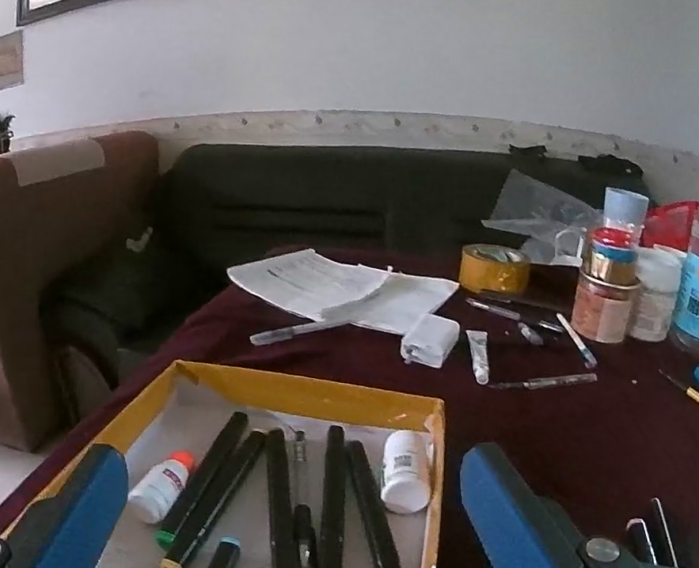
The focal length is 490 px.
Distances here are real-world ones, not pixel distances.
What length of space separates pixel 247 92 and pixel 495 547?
1912 millimetres

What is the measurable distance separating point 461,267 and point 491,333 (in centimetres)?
17.8

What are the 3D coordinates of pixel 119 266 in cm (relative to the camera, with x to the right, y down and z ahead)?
(-70.4, -6.3, 139.4)

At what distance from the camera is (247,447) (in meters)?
0.342

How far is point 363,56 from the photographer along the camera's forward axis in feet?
5.546

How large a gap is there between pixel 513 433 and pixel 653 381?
0.221 m

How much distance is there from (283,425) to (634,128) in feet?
6.184

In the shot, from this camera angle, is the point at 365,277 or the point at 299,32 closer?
the point at 365,277

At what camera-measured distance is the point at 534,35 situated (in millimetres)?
1582

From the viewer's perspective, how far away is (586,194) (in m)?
1.558

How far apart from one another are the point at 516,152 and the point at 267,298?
134.4cm

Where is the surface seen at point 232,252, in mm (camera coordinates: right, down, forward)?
(-402, -110, 1653)

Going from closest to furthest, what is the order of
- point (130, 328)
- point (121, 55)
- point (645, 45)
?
point (130, 328)
point (645, 45)
point (121, 55)

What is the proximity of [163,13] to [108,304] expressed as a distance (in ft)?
4.124

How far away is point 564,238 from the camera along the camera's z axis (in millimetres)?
1291

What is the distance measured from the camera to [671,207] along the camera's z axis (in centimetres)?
125.5

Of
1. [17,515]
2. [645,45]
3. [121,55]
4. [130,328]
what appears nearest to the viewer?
[17,515]

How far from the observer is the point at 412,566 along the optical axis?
257mm

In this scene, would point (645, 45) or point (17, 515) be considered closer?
point (17, 515)

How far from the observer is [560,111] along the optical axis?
166.4 cm

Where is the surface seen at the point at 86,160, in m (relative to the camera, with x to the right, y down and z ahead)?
(-0.835, -0.415, 1.385)

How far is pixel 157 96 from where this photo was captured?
1803mm

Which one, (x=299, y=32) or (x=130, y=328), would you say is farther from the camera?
(x=299, y=32)
